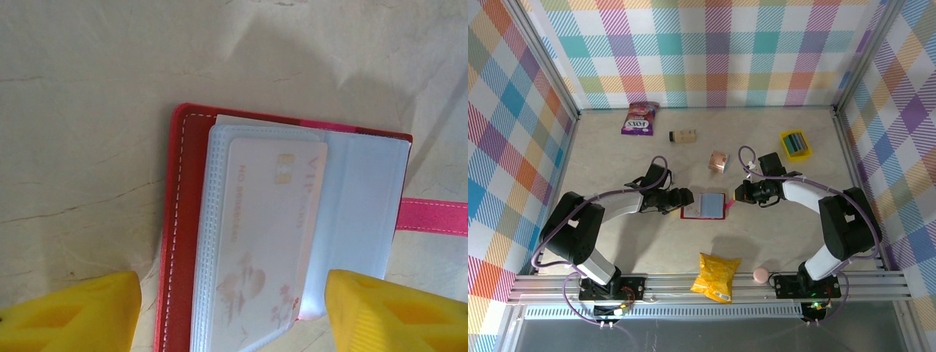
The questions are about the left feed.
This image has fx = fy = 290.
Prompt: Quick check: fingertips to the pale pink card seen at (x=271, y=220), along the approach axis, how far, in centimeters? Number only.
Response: 2.2

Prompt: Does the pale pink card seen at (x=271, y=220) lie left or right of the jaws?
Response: right

